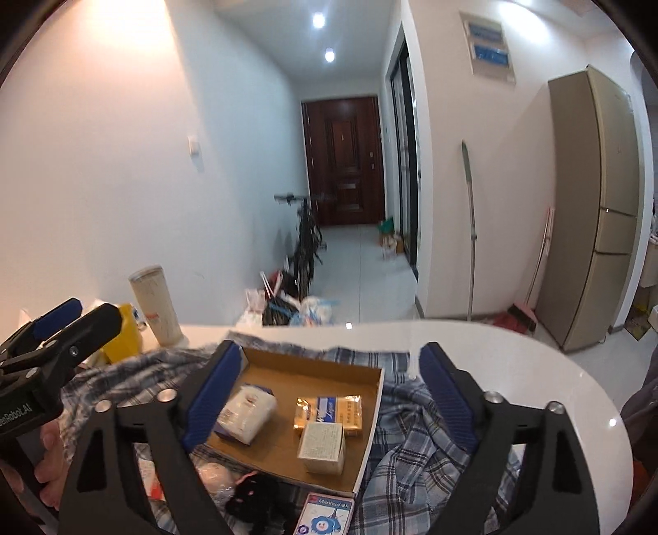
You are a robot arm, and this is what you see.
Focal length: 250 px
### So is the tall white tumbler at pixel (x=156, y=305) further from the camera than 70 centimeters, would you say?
No

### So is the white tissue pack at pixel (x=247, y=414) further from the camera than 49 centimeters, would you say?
No

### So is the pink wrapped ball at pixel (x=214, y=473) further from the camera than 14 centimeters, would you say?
Yes

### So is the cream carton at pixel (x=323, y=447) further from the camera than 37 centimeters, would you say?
No

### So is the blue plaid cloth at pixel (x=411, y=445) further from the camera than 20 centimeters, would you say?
Yes

